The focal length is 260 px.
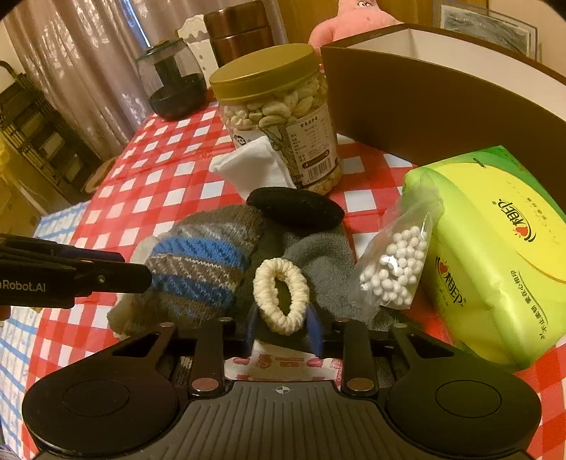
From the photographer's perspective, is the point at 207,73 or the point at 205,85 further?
the point at 207,73

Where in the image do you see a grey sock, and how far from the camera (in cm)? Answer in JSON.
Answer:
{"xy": [318, 262], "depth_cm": 19.1}

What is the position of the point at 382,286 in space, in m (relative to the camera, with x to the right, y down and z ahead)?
(0.050, 0.021, 0.124)

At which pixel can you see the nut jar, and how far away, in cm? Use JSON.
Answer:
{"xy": [279, 113], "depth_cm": 18.1}

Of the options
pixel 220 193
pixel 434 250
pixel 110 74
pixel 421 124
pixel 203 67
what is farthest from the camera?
pixel 110 74

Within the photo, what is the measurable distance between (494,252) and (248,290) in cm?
14.4

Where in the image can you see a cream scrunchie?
[281,295]

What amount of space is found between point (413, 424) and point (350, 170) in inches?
10.23

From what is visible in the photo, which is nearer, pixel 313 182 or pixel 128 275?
pixel 128 275

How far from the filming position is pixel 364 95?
0.768ft

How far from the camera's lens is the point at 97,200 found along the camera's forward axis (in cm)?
36.7

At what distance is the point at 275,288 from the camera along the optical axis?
163 millimetres

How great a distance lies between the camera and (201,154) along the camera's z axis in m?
0.357

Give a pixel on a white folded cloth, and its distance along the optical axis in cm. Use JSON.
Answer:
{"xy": [254, 166], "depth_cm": 21.1}

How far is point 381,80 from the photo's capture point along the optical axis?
0.670ft

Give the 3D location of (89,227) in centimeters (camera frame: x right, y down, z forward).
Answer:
(-29.5, -2.7, 32.8)

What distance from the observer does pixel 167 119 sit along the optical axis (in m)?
0.468

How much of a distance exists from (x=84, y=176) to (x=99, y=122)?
19.00 inches

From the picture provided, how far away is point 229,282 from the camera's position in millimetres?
159

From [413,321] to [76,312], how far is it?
346mm

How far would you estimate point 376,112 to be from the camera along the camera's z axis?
24.1 centimetres
